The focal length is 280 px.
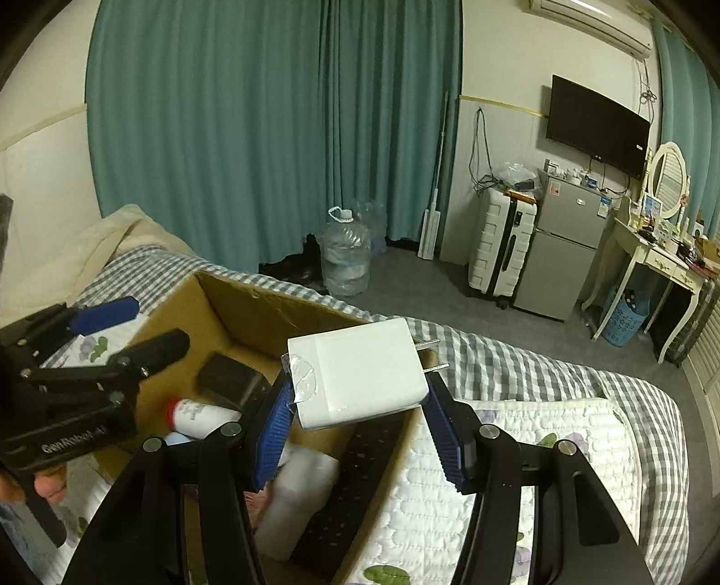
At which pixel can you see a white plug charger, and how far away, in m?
[359,373], 0.101 m

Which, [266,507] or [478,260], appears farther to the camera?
[478,260]

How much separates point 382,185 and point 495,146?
2.623ft

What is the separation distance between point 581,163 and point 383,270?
1450 millimetres

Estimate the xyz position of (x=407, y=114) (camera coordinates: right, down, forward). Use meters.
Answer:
(0.299, -1.124, 1.494)

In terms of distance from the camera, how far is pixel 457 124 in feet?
4.57

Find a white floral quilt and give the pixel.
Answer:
[603, 448]

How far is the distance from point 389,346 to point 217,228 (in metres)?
1.30

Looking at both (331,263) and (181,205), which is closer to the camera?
(181,205)

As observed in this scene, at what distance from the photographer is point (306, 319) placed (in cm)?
19.9

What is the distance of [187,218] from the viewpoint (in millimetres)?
1013

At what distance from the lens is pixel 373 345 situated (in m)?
0.11

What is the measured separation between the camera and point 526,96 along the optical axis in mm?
1100

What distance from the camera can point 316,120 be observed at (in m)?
1.60

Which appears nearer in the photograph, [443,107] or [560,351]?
[560,351]

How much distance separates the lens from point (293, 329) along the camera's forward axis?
8.42 inches

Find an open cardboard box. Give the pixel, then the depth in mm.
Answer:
[252, 302], 213 mm

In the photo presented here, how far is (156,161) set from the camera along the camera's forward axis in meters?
0.78

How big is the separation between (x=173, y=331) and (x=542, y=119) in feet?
6.00

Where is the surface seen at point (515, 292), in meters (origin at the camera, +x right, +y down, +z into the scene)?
(0.862, -0.006, 1.389)

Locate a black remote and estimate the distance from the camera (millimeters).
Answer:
(356, 479), 177 millimeters
